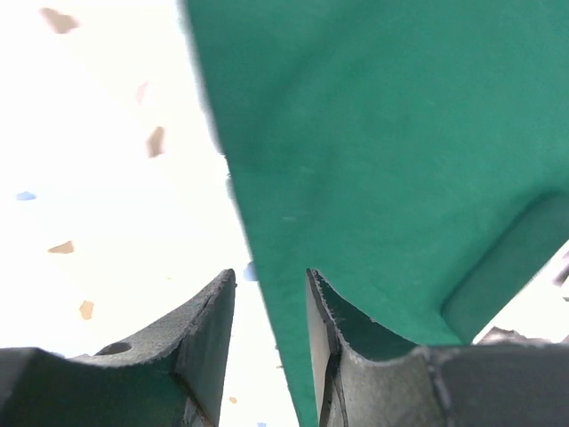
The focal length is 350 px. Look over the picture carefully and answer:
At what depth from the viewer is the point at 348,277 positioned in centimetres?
26.0

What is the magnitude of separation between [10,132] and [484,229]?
310 millimetres

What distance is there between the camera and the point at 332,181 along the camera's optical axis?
0.21 metres

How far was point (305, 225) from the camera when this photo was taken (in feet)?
0.74

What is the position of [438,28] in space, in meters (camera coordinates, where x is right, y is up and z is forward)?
(0.079, 0.100, 0.182)

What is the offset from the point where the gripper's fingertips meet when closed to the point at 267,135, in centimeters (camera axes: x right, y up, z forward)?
(-0.4, 6.8, 4.0)

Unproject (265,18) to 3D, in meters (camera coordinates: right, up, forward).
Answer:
(-0.012, 0.092, 0.159)

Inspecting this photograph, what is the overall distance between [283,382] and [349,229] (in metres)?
0.16

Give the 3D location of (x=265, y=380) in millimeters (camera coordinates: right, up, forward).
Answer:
(-22, -142, 300)

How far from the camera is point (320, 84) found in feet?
0.59

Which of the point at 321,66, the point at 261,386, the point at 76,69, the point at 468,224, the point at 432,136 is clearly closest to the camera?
the point at 76,69

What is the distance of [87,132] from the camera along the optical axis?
0.537ft

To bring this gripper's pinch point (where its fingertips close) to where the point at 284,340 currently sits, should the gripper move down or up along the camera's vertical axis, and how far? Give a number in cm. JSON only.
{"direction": "down", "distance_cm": 7.5}

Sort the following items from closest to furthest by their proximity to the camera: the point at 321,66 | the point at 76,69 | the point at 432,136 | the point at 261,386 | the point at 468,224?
the point at 76,69 < the point at 321,66 < the point at 432,136 < the point at 468,224 < the point at 261,386

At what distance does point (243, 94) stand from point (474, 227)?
205mm

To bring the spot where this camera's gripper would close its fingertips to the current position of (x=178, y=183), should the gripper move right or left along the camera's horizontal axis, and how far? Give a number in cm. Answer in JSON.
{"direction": "left", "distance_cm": 5.3}

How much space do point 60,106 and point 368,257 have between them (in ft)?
0.68

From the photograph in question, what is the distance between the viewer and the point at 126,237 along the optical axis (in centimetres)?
19.6

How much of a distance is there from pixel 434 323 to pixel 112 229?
28.2 cm

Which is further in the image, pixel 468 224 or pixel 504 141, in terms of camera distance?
pixel 468 224

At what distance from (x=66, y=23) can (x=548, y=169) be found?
31.4 cm

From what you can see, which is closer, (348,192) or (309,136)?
(309,136)

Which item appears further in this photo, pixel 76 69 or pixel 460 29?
pixel 460 29

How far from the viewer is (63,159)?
0.17m

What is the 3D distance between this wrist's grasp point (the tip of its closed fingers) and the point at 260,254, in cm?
8.0

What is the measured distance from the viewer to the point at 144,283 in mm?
216

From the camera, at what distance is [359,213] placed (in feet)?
0.76
